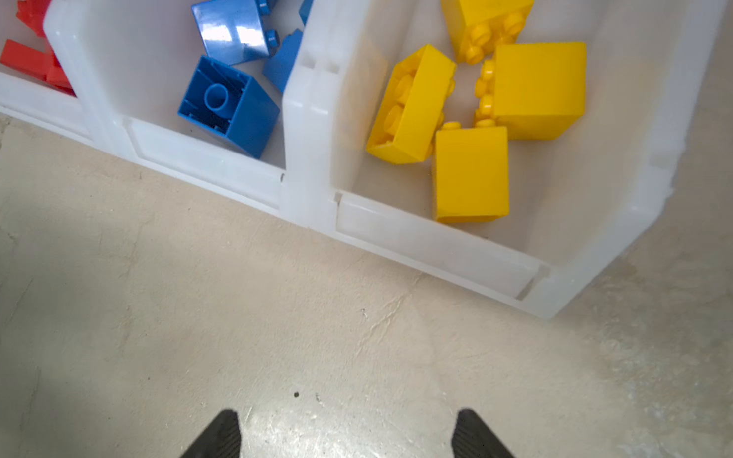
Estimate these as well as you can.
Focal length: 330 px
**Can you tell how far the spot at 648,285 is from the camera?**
Estimated at 18.1 cm.

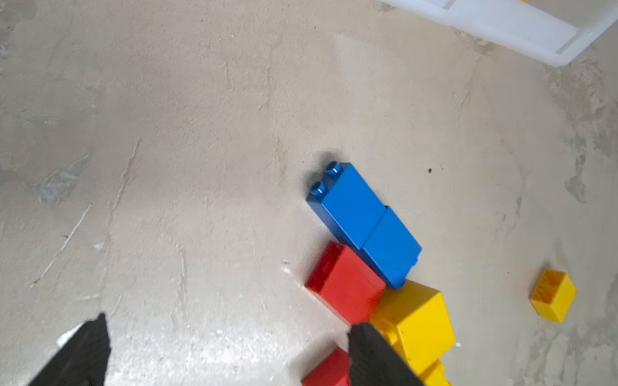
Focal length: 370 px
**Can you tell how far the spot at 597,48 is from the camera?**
Estimated at 41.1 cm.

